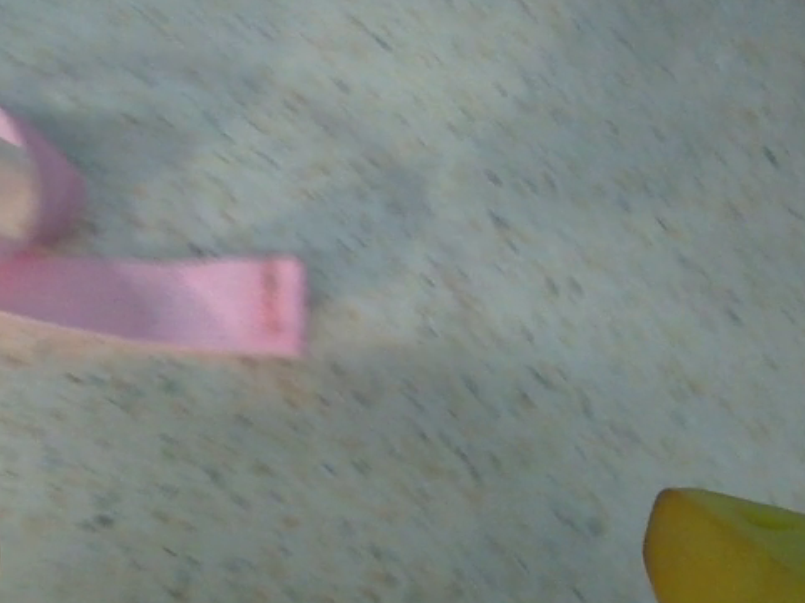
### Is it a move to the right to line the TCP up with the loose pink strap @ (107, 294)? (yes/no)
No.

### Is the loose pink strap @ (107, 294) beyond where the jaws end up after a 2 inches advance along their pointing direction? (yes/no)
Yes.

